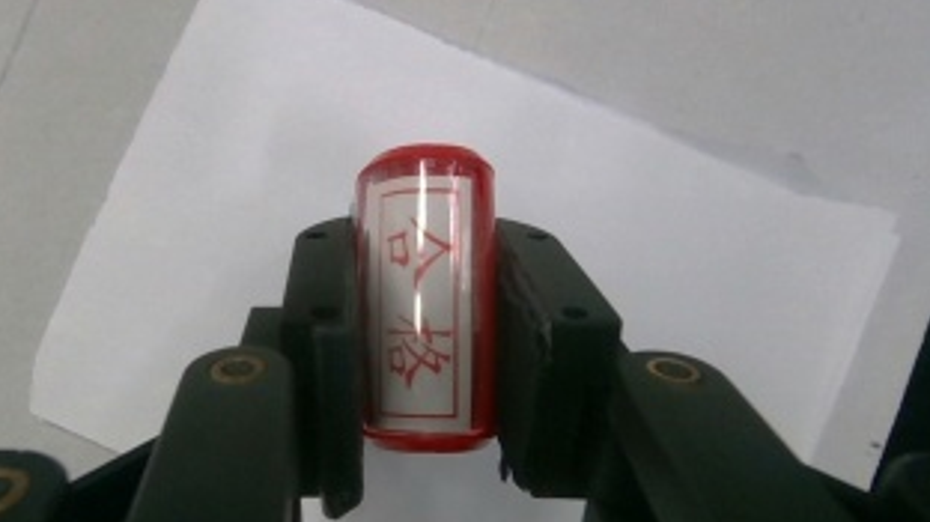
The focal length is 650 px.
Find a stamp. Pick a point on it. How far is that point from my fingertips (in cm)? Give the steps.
Where the fingertips would meet: at (404, 309), depth ≈ 10.8 cm
Stamp: at (424, 308), depth ≈ 10.0 cm
Ahead = object depth - fingertip depth = 10.0 - 10.8 = -0.8 cm
Right of the fingertips ≈ 0.3 cm
Down from the fingertips ≈ 0.0 cm
Distance = sqrt(ahead^2 + right^2 + down^2) = sqrt((-0.8)^2 + 0.3^2 + 0.0^2) = 0.9 cm
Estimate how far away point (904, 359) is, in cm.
13.3
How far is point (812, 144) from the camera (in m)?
0.136
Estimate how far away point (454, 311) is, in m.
0.100
